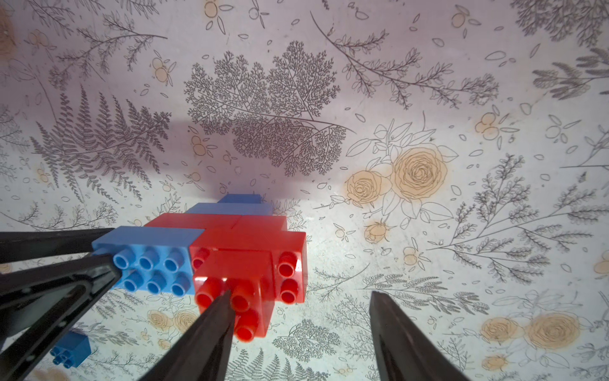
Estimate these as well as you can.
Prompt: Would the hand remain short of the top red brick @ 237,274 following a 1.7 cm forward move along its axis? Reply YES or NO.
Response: NO

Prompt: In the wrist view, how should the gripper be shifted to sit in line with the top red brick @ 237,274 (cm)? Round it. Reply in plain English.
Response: The lateral and vertical move bringing the gripper in line with the top red brick @ 237,274 is 3 cm to the left and 1 cm up.

